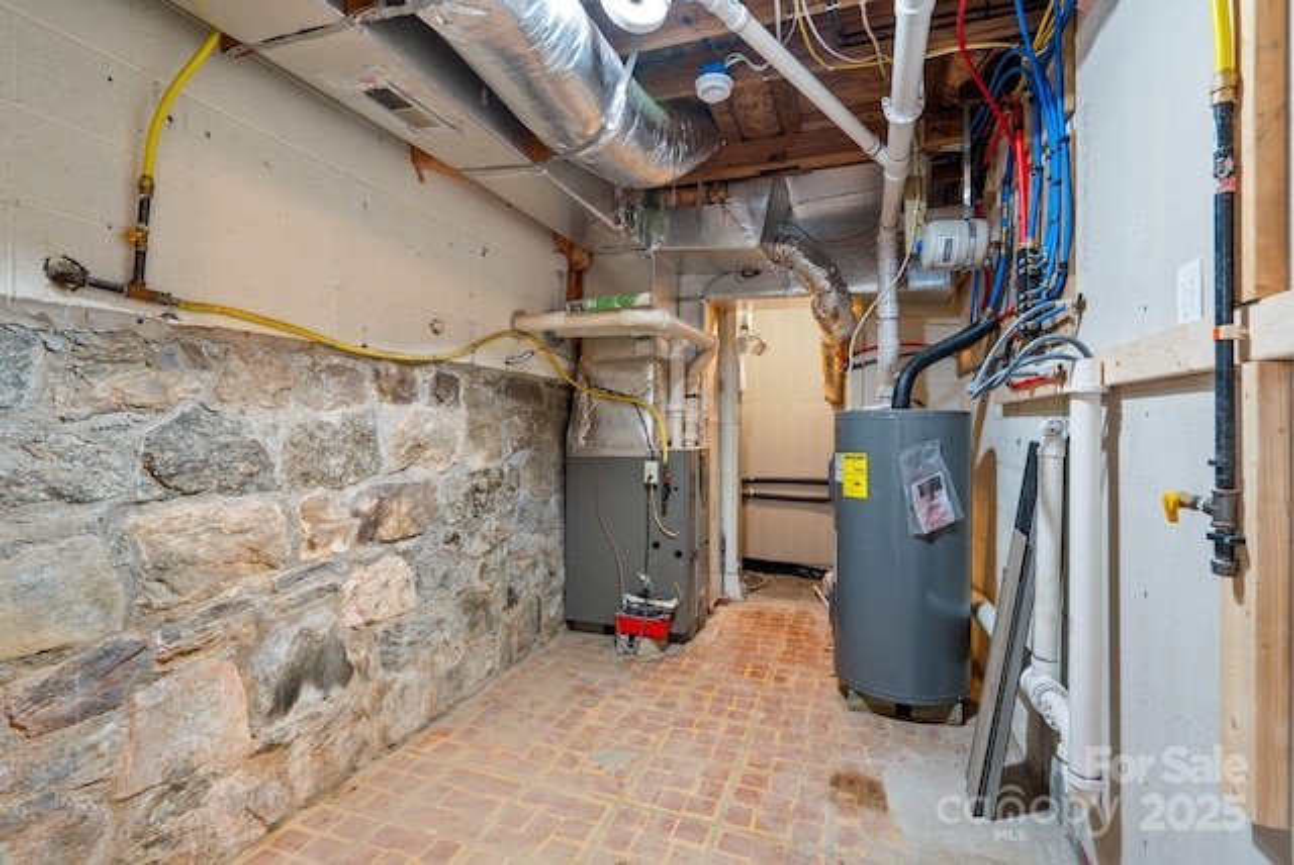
<question>Estimate the physical length of the white pvc pipe at [1086, 581] from the picture. Round it. Reply in plain English.</question>
<answer>Somewhere around 3 feet.</answer>
<question>Camera-wise, the rectangular duct vent at [391, 100] or the white pvc pipe at [1086, 581], which is closer? Reply in plain English.</question>
<answer>I'd say the white pvc pipe.</answer>
<question>Could a parallel gripper set to 0.46 feet close around the white pvc pipe at [1086, 581]?</question>
<answer>Yes</answer>
